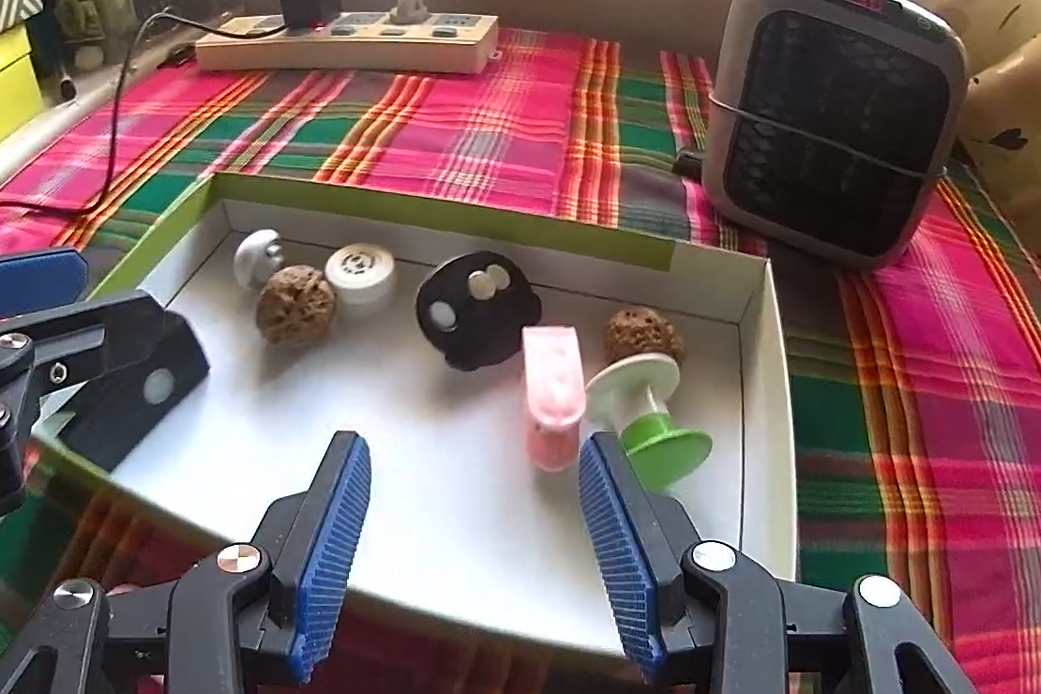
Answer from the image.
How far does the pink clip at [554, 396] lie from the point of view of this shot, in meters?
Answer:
Roughly 0.168 m.
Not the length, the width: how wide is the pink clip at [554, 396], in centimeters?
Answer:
Probably around 1.8 cm.
